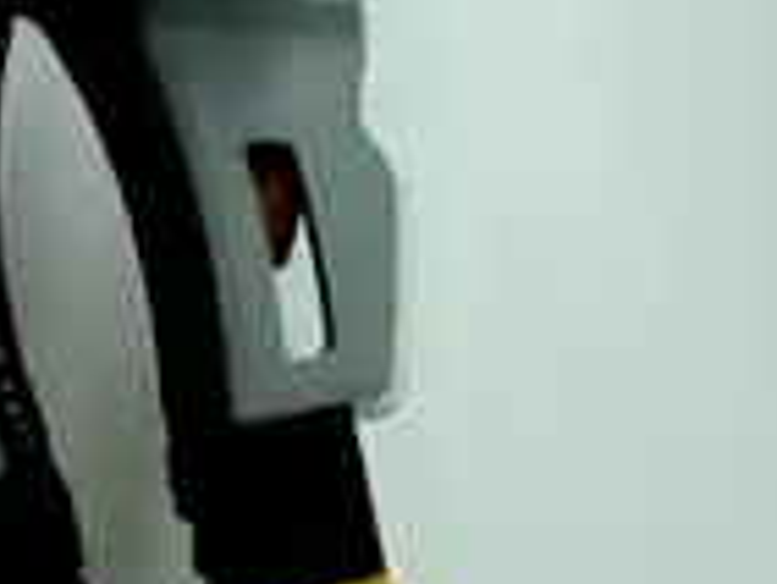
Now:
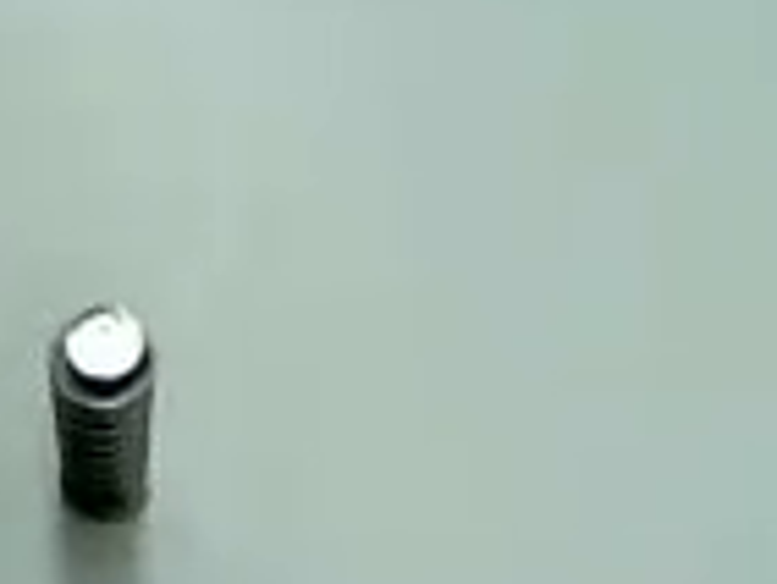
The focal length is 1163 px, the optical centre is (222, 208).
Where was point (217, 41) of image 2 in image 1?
out of view
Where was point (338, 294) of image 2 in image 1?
out of view
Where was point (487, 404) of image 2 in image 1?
out of view
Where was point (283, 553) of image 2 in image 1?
out of view
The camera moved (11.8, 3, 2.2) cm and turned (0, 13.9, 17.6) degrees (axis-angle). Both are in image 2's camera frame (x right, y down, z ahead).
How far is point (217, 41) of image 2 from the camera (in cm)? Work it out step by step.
Same point in image 1: out of view, so can't triangulate
Depth by eye ≈ 27.4 cm
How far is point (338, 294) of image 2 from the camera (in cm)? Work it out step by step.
Same point in image 1: out of view, so can't triangulate
Depth by eye ≈ 23.8 cm
